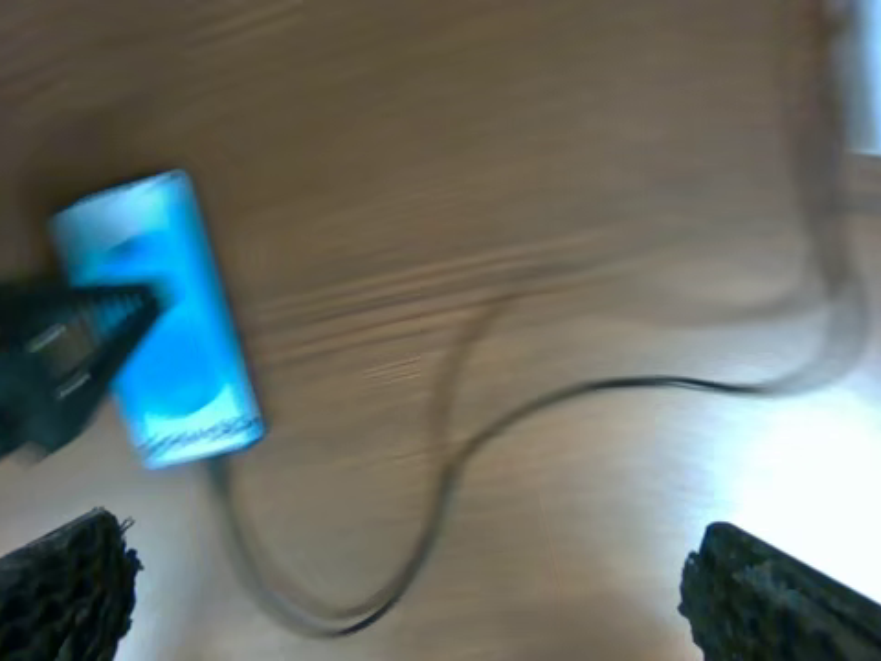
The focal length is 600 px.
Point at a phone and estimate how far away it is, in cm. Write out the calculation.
Location: (129, 232)
Opposite edges: (115, 188), (198, 458)
Apparent size = √((198 - 115)² + (458 - 188)²) = 282 px
Real size ≈ 15.9 cm
Depth = focal length · real size / apparent size = 600 · 15.9 / 282 = 33.8 cm
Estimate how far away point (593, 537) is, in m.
0.34
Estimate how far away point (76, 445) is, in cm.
36.3
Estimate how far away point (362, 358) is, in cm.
33.7
